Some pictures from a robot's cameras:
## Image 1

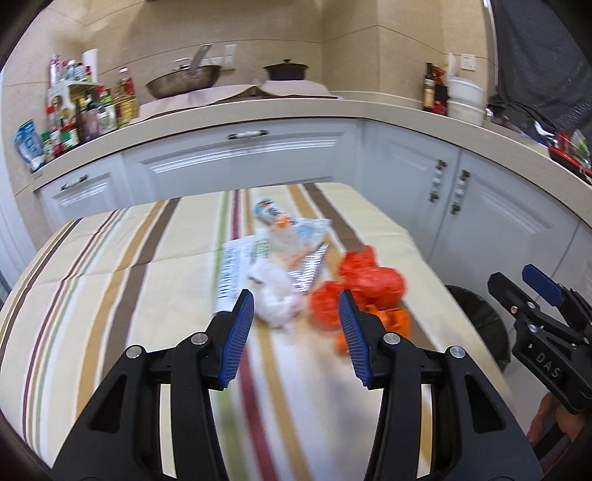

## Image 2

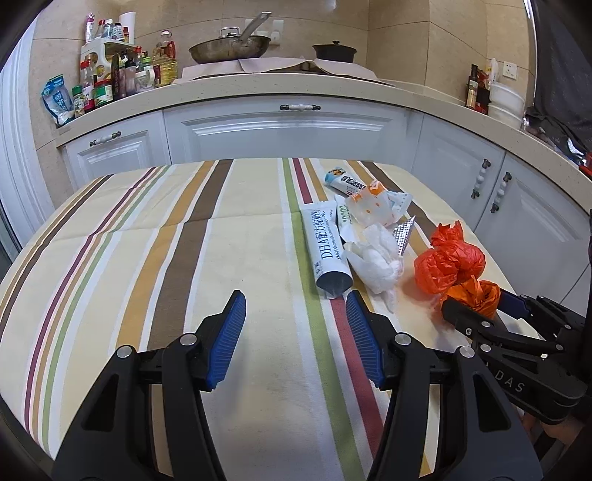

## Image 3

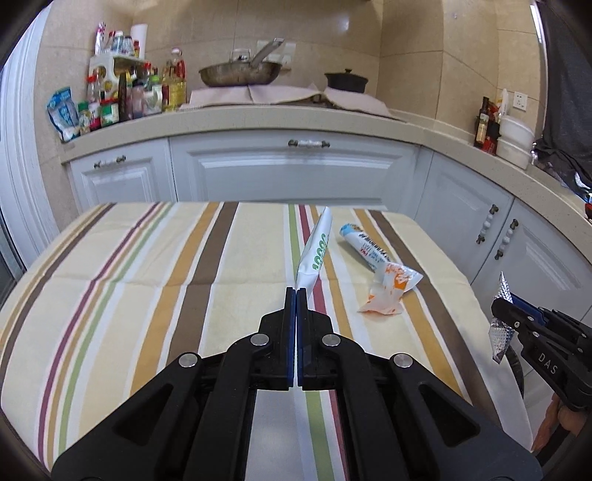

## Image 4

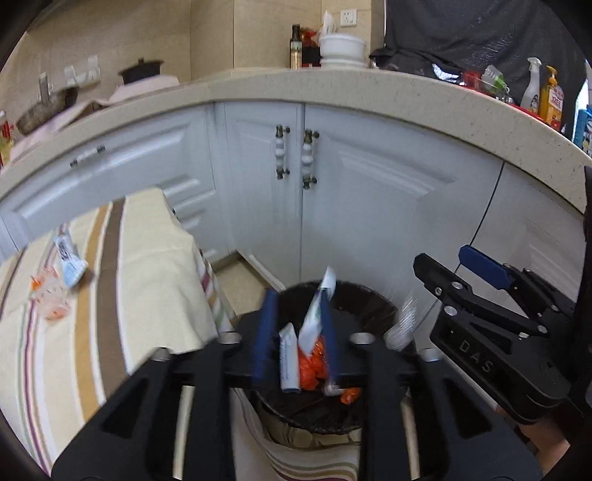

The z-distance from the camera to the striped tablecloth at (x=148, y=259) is 7.9 in.
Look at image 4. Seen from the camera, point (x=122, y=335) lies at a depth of 5.2 in.
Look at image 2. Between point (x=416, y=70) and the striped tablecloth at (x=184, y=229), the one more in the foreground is the striped tablecloth at (x=184, y=229).
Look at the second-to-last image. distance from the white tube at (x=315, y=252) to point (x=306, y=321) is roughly 2.4 in
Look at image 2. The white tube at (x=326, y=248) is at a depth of 7.1 in.
